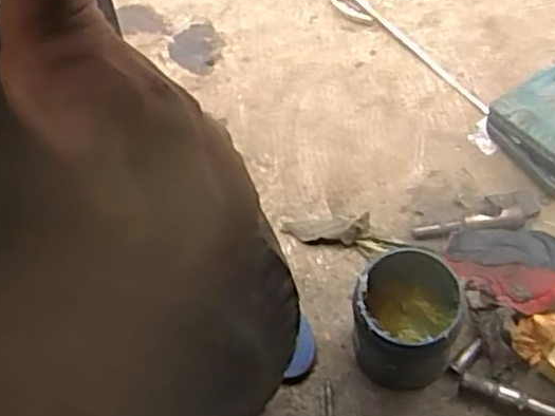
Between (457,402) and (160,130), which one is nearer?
(160,130)

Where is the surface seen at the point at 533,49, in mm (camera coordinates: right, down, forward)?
(440, -274, 1181)

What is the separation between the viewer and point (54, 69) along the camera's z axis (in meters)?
0.337

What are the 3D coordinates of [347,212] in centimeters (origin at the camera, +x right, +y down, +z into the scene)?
(10.6, 0.7, 106.3)

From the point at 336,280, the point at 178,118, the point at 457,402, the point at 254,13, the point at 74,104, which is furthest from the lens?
the point at 254,13

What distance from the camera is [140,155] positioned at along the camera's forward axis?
34.8cm

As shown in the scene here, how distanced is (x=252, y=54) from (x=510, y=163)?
1.575ft

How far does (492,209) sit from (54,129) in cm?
83.4

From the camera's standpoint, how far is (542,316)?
36.50 inches

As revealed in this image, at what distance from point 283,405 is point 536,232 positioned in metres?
0.447

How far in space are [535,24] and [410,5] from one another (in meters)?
0.226

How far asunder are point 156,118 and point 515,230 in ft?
2.545

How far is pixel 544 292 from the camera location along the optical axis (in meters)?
0.932

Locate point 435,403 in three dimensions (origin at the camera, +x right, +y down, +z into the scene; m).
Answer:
(0.210, 0.262, 0.923)

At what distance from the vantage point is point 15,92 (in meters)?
0.343

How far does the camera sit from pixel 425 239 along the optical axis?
1.031 metres

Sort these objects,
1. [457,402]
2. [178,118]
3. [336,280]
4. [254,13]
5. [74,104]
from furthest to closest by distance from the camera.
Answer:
[254,13] > [336,280] > [457,402] > [178,118] > [74,104]

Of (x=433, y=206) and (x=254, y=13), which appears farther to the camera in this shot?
(x=254, y=13)

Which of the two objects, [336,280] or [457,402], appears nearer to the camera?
[457,402]

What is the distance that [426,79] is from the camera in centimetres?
119.5

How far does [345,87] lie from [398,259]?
377 mm

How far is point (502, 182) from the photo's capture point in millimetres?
1078

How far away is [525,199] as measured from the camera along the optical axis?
105.6 cm
